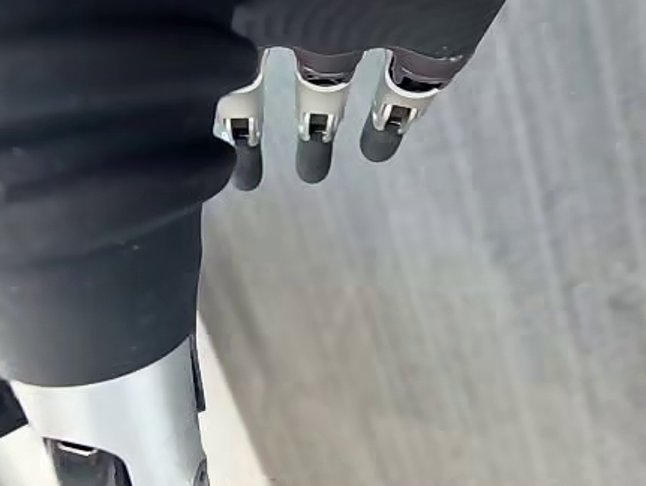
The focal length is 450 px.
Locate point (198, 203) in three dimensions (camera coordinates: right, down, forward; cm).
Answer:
(-1.7, -0.5, 6.0)

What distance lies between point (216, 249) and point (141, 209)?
1.133 meters

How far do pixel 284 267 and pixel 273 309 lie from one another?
0.146m

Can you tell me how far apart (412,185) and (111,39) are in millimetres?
670

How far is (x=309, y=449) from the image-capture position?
1235 mm

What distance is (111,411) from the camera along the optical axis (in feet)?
0.206

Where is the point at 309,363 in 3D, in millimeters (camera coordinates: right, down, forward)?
(-33, 289, 1065)

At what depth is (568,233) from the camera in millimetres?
580

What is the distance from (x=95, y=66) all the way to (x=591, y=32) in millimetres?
568

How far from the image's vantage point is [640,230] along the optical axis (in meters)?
0.531

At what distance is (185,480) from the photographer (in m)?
0.075

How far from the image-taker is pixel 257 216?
38.55 inches

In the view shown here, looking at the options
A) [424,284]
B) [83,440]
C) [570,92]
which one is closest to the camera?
[83,440]

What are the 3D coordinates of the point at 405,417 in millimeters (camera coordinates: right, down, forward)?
(163, 350, 907)

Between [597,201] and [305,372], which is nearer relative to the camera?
[597,201]

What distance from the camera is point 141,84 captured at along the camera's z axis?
48 mm

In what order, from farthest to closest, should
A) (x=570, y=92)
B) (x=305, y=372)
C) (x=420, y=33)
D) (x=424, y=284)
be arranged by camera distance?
(x=305, y=372) > (x=424, y=284) > (x=570, y=92) > (x=420, y=33)

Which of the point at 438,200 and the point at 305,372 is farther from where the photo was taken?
the point at 305,372

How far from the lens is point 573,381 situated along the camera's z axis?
644 mm

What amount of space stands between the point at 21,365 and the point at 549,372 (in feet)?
2.369

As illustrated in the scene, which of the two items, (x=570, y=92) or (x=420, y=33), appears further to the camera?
(x=570, y=92)

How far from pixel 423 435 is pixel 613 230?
536 mm

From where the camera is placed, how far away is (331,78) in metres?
0.143
